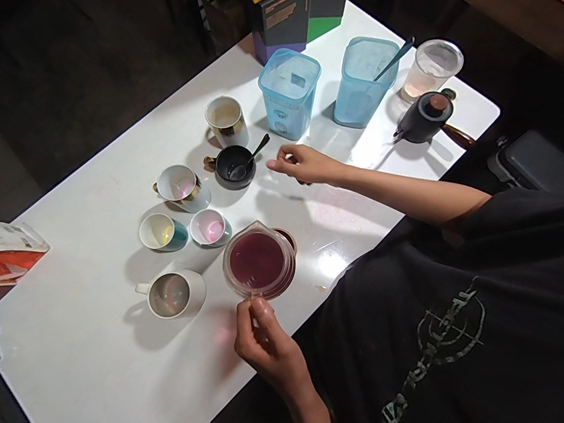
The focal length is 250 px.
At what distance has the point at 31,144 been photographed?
1.594 meters

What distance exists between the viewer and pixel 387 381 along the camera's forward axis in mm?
254

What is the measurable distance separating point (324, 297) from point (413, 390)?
0.274 metres

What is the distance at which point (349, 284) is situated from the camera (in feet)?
1.393

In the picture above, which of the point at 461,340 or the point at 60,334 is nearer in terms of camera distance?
the point at 461,340

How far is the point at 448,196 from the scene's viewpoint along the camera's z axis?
1.253 ft

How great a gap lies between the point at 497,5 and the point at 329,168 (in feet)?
1.753

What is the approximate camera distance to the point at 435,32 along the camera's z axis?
117.9 cm

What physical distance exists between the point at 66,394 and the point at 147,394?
14.9cm

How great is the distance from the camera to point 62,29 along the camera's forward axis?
173.1 cm

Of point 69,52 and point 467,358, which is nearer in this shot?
point 467,358

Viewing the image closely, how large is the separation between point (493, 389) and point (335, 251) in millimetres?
354

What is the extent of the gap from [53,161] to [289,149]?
1.910m

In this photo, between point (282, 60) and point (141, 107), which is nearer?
point (282, 60)

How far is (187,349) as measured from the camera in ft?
1.592

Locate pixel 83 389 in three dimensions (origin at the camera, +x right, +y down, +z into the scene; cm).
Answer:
(-37.1, 33.2, 47.1)

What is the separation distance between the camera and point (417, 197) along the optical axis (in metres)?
0.396

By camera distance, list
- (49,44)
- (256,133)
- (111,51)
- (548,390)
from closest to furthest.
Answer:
(548,390) → (256,133) → (49,44) → (111,51)

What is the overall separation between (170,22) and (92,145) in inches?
40.21

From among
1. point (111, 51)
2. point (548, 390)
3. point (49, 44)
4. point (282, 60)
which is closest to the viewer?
point (548, 390)

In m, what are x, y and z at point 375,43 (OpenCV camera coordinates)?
(0.174, -0.312, 0.467)

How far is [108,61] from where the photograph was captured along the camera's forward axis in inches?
70.81

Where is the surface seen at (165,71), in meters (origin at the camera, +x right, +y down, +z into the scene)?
(-0.912, -1.105, 1.984)
